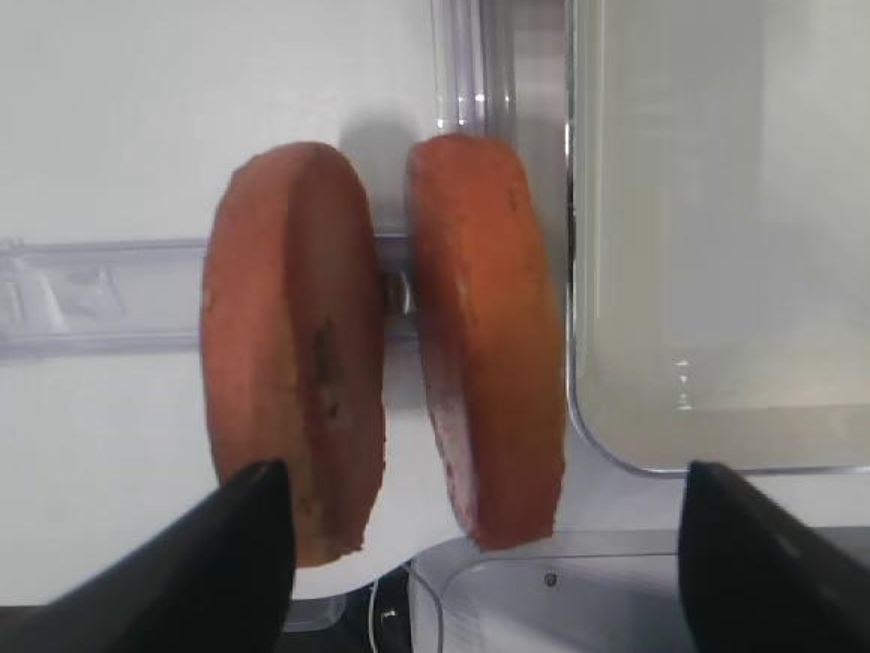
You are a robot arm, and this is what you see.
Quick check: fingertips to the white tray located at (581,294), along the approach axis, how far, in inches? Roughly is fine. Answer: 4 inches from the fingertips.
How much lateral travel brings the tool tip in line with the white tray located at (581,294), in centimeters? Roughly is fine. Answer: For the white tray located at (581,294): 3 centimeters to the right.
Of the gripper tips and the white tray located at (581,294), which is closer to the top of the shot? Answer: The white tray located at (581,294) is closer to the top edge than the gripper tips.
